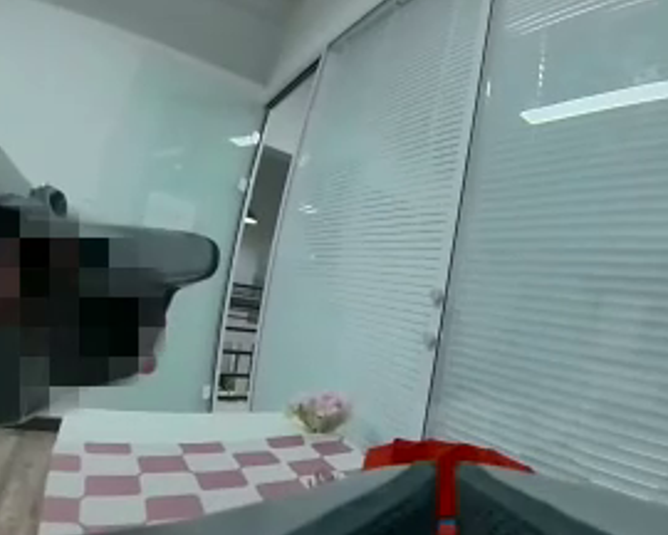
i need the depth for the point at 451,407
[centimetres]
72.1 centimetres

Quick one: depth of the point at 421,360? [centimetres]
80.6 centimetres

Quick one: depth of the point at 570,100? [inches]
23.4 inches

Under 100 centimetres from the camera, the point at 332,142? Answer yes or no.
no

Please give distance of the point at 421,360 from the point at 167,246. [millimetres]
691 millimetres

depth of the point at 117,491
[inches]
20.5 inches

